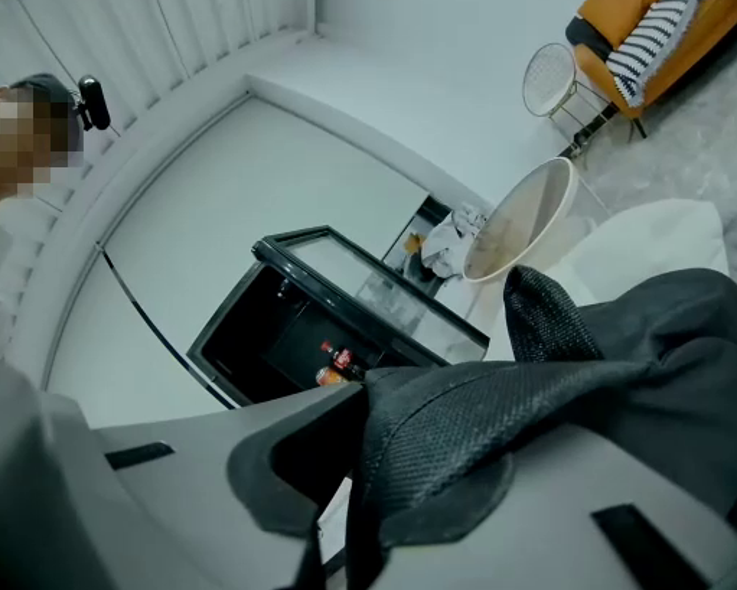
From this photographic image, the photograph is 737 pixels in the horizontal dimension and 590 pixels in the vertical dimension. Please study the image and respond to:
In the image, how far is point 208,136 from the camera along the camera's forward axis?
48.40 inches

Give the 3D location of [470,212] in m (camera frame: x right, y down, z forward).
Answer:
(0.570, -0.450, 1.087)

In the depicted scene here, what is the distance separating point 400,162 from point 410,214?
1.193ft

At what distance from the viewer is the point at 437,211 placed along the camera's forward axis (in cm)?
144.0

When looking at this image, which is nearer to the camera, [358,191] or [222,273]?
[222,273]

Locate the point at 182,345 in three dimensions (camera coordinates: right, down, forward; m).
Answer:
(-1.048, 0.305, 1.016)

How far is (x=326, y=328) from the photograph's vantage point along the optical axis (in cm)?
68.6

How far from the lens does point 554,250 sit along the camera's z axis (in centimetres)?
49.4

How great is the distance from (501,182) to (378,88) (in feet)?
3.727

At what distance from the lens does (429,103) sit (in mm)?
1241

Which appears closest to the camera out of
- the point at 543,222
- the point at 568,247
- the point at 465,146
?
the point at 568,247

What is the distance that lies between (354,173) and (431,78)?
1.233 meters

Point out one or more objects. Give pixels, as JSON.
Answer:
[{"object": "backpack", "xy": [694, 372]}]

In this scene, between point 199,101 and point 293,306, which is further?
point 199,101

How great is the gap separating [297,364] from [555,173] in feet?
3.838

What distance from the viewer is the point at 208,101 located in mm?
1096

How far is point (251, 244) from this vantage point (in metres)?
1.148

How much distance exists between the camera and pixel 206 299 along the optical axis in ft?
3.518
